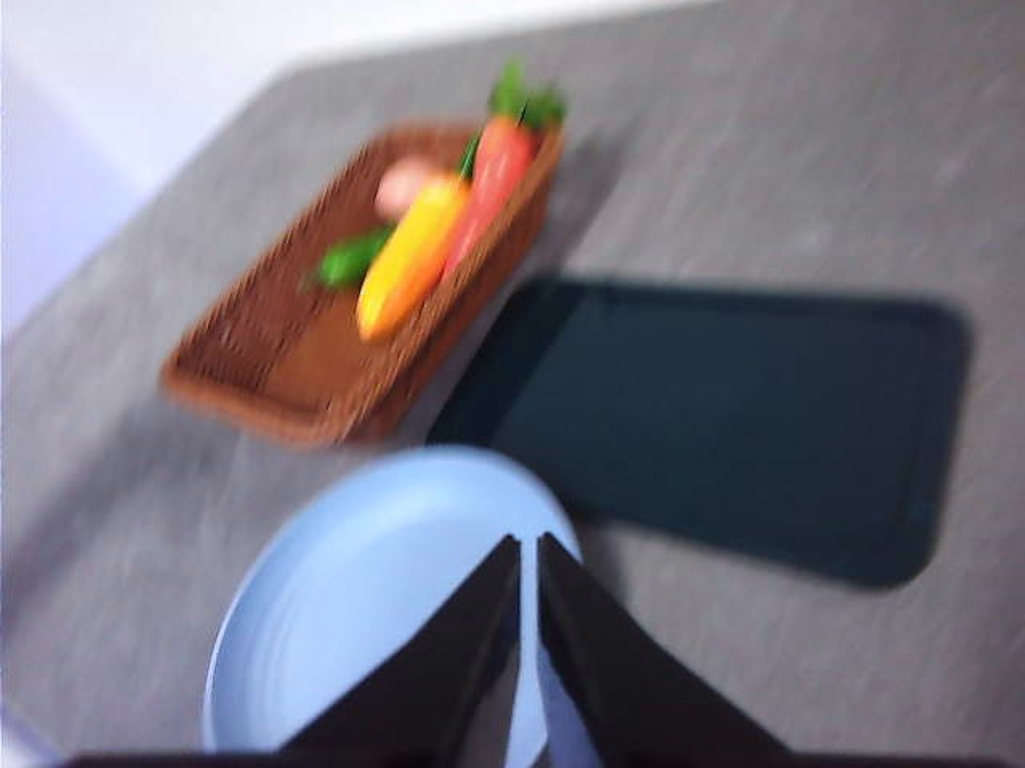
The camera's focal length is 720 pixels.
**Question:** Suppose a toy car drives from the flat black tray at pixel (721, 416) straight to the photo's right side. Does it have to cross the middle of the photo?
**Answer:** No

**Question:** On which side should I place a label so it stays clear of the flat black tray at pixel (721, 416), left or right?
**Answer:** Left

